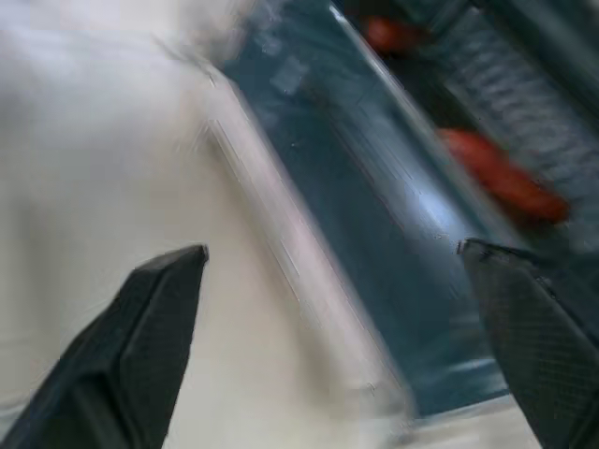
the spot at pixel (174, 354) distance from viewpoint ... 7.6 centimeters
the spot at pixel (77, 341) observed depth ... 6.0 centimeters
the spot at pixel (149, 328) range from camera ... 6.6 centimeters
